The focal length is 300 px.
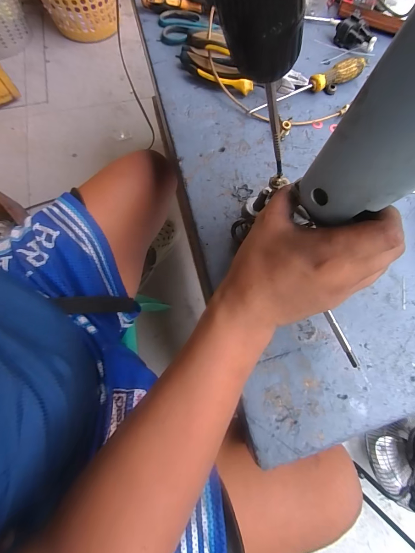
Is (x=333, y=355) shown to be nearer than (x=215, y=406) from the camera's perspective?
No

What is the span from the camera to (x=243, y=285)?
0.235 metres

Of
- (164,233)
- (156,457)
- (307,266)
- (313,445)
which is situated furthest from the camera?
(164,233)

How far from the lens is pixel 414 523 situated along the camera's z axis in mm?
819

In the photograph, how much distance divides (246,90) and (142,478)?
46.7 cm

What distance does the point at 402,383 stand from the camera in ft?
1.047

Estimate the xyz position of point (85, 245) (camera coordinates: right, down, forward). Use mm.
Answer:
(-179, -51, 463)

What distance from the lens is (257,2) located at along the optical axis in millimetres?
103

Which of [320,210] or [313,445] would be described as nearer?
[320,210]

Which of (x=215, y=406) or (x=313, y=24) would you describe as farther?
(x=313, y=24)

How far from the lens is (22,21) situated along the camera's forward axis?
1300mm

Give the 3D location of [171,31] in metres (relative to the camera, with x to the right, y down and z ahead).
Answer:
(-0.062, -0.424, 0.464)

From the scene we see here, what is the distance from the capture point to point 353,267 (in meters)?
0.202

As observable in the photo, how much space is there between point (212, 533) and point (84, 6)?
5.810 feet

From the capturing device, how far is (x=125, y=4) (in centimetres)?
142.2

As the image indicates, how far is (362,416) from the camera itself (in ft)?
1.024

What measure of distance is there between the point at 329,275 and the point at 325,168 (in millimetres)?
75

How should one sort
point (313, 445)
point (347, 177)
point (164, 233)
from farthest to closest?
point (164, 233)
point (313, 445)
point (347, 177)

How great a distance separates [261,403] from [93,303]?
273 mm

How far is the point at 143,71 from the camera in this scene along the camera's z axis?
130.2 cm

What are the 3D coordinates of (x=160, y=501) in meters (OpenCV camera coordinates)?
(-0.029, 0.149, 0.234)

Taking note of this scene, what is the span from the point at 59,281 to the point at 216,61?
41.1 centimetres

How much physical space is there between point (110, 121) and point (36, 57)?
0.596m
